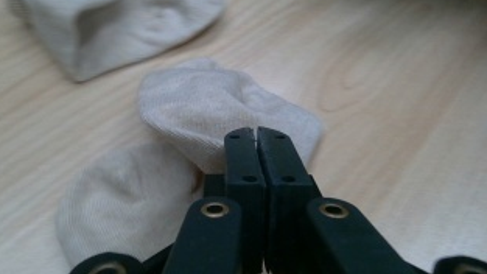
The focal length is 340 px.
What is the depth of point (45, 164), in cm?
14.7
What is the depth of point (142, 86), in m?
0.145
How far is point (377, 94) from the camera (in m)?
0.175
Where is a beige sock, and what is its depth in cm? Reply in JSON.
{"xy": [108, 17], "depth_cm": 18.3}
